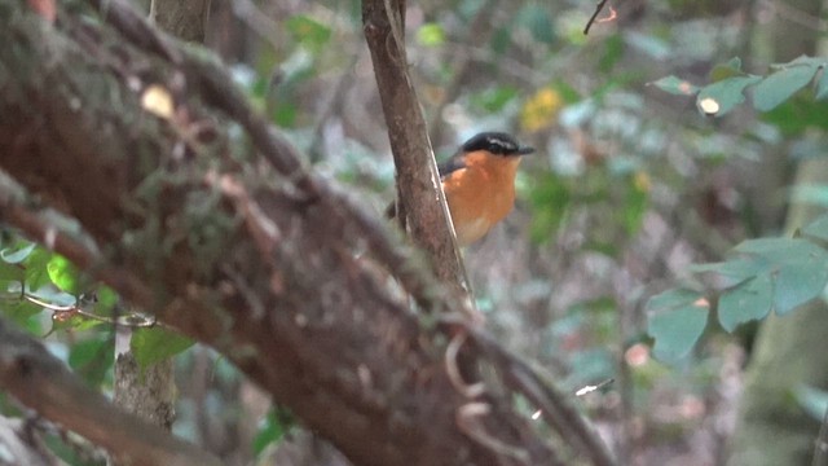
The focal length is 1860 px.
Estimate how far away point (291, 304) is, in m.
0.929
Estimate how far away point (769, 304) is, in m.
1.129
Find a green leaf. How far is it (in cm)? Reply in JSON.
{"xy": [675, 321], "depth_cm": 114.1}
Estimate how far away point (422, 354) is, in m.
0.940
